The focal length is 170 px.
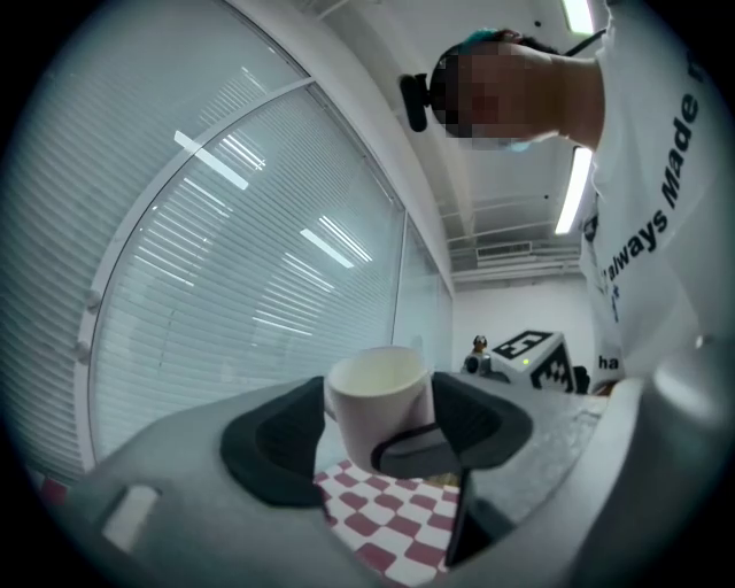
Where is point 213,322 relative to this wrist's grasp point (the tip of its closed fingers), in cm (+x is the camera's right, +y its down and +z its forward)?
(-39.2, 1.8, 21.6)

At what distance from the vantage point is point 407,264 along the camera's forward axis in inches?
53.56

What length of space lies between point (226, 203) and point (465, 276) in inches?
137.32

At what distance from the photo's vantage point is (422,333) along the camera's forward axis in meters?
1.551

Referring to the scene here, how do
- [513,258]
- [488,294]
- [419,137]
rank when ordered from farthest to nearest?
[488,294], [513,258], [419,137]

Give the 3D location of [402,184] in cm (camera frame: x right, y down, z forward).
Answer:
(26.8, -99.8, 143.5)

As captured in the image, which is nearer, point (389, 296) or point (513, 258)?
point (389, 296)

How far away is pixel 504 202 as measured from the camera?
217.0cm

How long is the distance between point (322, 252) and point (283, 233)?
0.172 metres

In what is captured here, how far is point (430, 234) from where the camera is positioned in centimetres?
205.8

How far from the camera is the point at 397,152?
1.431 metres

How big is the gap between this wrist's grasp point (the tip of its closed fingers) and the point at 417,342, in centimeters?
143.5

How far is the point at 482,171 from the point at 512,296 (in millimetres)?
2349

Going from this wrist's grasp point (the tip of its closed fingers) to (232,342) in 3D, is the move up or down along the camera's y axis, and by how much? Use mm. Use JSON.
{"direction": "down", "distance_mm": 75}

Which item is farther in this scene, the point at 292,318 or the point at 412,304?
the point at 412,304

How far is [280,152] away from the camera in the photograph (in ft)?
1.574

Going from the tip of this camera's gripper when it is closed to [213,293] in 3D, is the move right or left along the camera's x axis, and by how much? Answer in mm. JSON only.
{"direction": "left", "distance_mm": 396}

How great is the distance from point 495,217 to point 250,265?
3373 millimetres

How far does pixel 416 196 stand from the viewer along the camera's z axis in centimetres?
174.0

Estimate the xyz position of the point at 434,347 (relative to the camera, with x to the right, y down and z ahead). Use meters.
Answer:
(0.706, 0.634, 1.889)

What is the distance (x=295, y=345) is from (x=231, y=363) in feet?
0.664

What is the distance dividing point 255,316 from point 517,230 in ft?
12.354

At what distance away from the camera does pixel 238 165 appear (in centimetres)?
36.4

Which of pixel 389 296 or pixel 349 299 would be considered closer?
pixel 349 299

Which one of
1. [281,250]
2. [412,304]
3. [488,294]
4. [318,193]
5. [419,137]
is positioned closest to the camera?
[281,250]

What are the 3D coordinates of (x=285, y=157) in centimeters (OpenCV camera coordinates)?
(-32.1, -49.2, 49.8)

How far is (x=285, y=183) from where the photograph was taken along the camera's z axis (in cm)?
50.9
